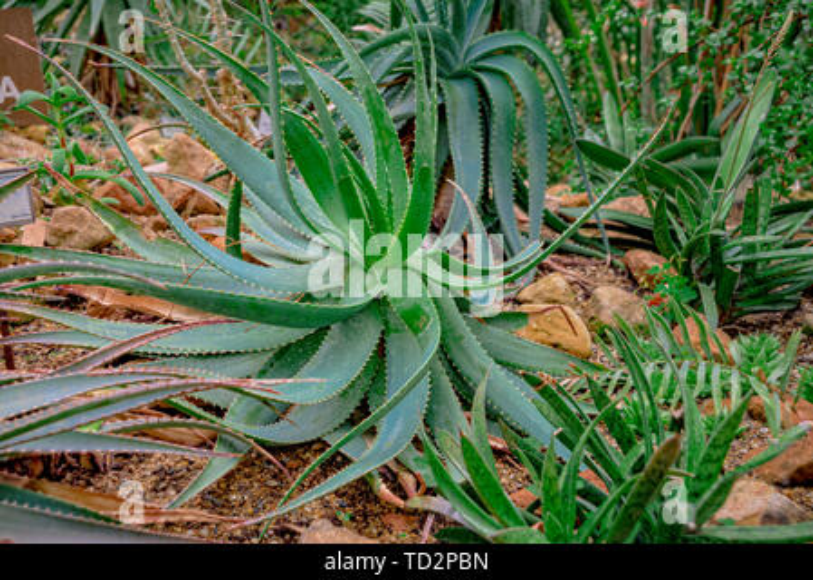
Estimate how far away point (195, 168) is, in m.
2.066
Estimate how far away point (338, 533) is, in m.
0.854
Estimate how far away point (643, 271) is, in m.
1.787
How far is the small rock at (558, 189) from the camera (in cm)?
249.0
